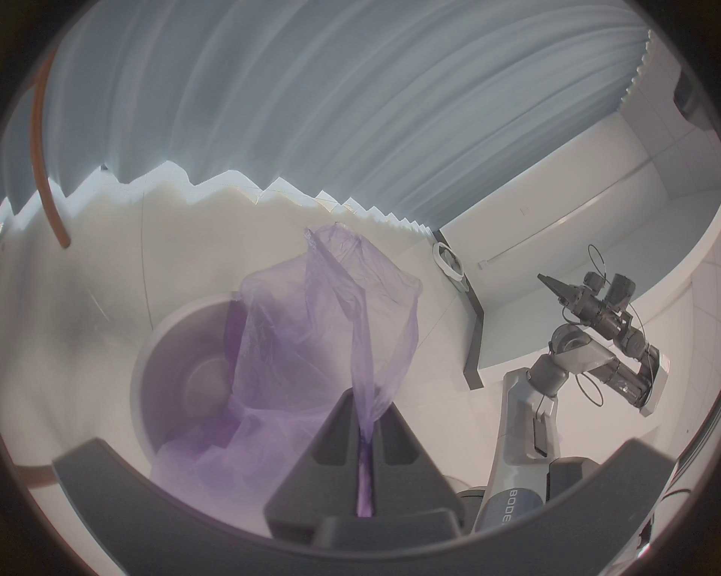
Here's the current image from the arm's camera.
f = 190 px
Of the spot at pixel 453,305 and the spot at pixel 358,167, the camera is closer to the spot at pixel 358,167.
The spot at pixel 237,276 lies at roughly 42 cm from the camera.
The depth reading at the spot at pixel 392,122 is 56 cm.
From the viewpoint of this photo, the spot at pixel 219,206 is 46 cm away.
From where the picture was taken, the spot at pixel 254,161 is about 48 cm away.
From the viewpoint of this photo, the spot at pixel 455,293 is 157 cm away.
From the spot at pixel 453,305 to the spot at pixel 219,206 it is 149 cm.
